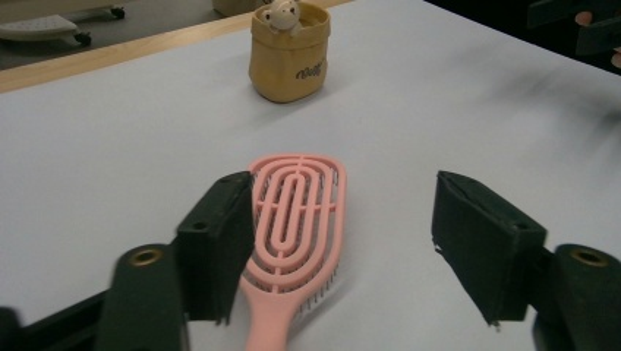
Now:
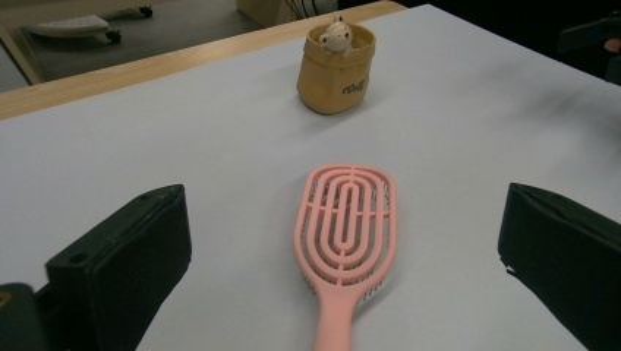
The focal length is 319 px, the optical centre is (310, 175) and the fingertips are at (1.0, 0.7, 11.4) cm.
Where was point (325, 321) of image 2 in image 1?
[255, 338]
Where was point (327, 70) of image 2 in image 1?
[276, 52]
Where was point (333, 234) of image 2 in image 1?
[271, 233]
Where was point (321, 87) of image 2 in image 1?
[271, 71]
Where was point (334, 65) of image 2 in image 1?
[283, 45]
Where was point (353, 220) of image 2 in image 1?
[295, 215]
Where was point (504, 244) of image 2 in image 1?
[435, 225]
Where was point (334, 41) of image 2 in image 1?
[279, 18]
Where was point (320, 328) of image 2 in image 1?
[248, 346]
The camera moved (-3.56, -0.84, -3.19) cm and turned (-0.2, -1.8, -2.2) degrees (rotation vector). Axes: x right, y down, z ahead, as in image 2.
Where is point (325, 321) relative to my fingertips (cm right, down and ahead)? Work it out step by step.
Match in image 1: (255, 338)
Lens distortion: small
Without the rotation = (255, 338) rotated by (0.2, 1.8, 2.2) degrees = (259, 334)
Shift in x = 259 - 325 = -66 px
Pixels from centre = 259 - 310 = -51 px
Depth = (focal length × move right - pixels from centre × move ahead) / shift = (319 × (-3.56) - (-51) × (-3.19)) / (-66) = (-1135.64 - 162.69) / (-66) = -1298.33 / (-66) = 19.7 cm
Right of the camera = (x - centre x) × depth / focal length = (325 - 310) × 19.7 / 319 = 0.9 cm
Down from the camera = (y - centre y) × depth / focal length = (321 - 175) × 19.7 / 319 = 9.0 cm
From the fingertips = (right, down, depth) - fingertips = (0.9, 9.0, 19.7) - (1.0, 0.7, 11.4) = (-0.1, 8.3, 8.3) cm
Would the fingertips close on that exact spot? no
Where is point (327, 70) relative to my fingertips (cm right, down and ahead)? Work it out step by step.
Match in image 1: (276, 52)
Lens distortion: small
Without the rotation = (276, 52) rotated by (0.2, 1.8, 2.2) degrees = (291, 50)
Shift in x = 291 - 327 = -36 px
Pixels from centre = 291 - 310 = -19 px
Depth = (focal length × move right - pixels from centre × move ahead) / shift = (319 × (-3.56) - (-19) × (-3.19)) / (-36) = (-1135.64 - 60.61) / (-36) = -1196.25 / (-36) = 33.2 cm
Right of the camera = (x - centre x) × depth / focal length = (327 - 310) × 33.2 / 319 = 1.8 cm
Down from the camera = (y - centre y) × depth / focal length = (70 - 175) × 33.2 / 319 = -10.9 cm
From the fingertips = (right, down, depth) - fingertips = (1.8, -10.9, 33.2) - (1.0, 0.7, 11.4) = (0.8, -11.6, 21.8) cm
Would the fingertips close on that exact spot? no
